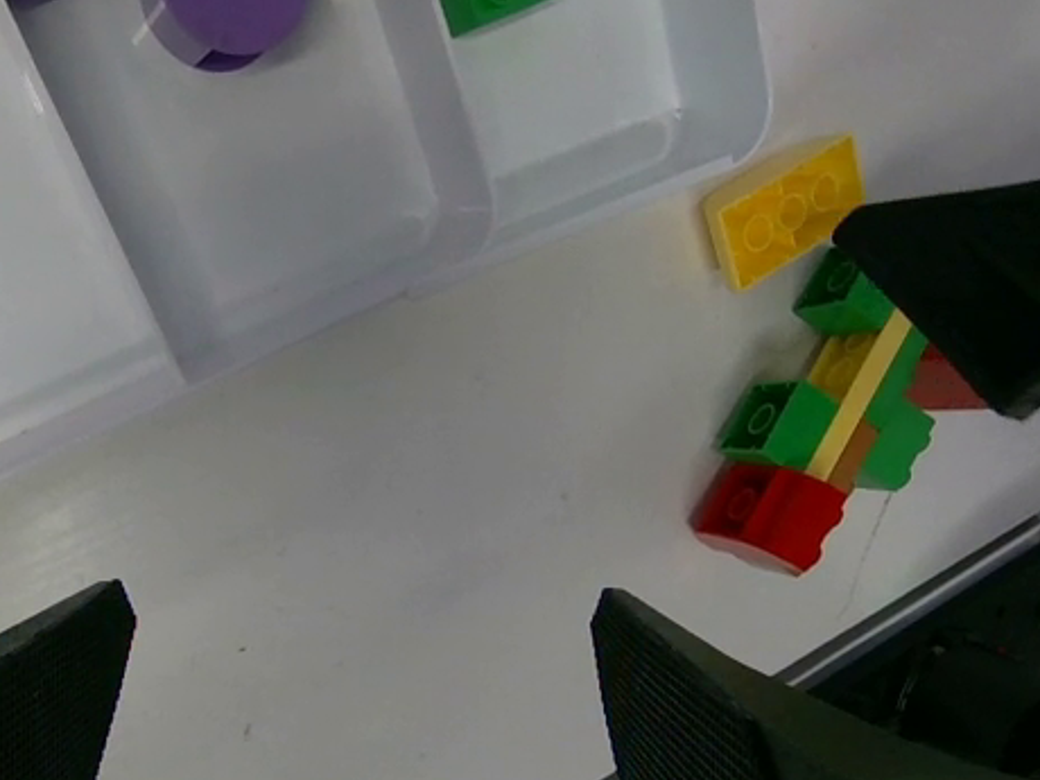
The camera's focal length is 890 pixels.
Input: If this photo were rotated 360 degrees, which side would the red lego seen at (769,516) be on, left or right?
Output: right
Input: Ranking the objects by how close they appear to the image's bottom edge, closest first, does the red lego seen at (769,516) rank above the green square brick seen at (839,301)?
Output: yes
Input: Which of the red lego seen at (769,516) or the green square brick seen at (839,301) survives longer if the picture is cropped upward from its bottom?
Output: the green square brick
Input: Would tapping the yellow brick seen at (769,215) from the left move it closer to the middle of the image?
Output: no
Input: If the green square brick seen at (839,301) were pushed sideways toward the image's nearest edge, would it go left or right?
Output: right
